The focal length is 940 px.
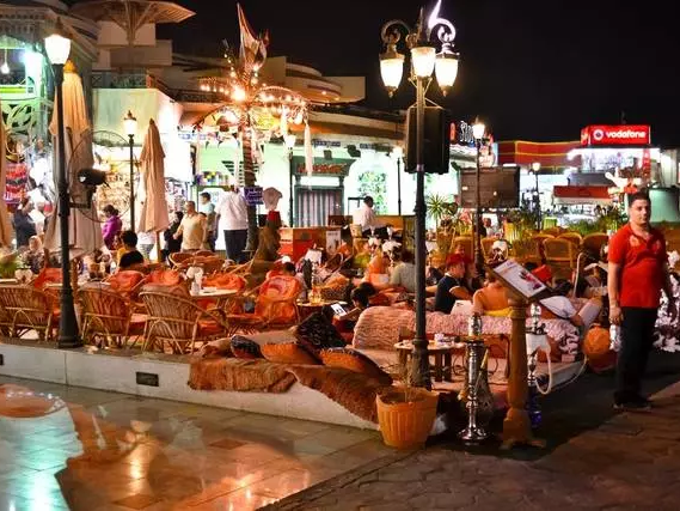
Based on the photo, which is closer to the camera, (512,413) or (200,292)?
(512,413)

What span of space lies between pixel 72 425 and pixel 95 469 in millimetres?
1448

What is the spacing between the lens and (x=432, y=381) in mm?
8554

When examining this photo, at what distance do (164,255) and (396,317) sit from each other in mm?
13454

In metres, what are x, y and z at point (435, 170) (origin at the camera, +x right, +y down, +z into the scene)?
(0.79, -0.70, 7.70)

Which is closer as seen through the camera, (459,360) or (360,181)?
(459,360)

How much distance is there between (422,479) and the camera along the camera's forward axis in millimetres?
6026

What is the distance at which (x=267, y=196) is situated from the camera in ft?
66.0

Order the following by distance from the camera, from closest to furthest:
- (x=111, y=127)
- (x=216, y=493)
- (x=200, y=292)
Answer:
(x=216, y=493) → (x=200, y=292) → (x=111, y=127)

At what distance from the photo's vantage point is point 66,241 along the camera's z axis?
32.8 feet

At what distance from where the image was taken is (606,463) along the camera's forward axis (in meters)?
6.31

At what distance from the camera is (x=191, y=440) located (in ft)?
23.1

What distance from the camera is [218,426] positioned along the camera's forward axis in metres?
7.50

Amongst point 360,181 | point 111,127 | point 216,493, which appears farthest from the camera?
point 360,181

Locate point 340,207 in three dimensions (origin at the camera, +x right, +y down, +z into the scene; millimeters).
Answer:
(1, -1827, 35877)

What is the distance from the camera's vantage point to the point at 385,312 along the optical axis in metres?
9.87

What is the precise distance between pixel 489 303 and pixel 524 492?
12.9ft

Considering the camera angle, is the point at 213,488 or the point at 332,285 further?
the point at 332,285

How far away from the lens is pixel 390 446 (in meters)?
6.79

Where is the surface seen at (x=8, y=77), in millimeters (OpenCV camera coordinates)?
(-7040, -3787, 20046)

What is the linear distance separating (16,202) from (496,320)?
45.1 feet

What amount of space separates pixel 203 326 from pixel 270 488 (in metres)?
4.07

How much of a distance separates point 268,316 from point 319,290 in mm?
1424
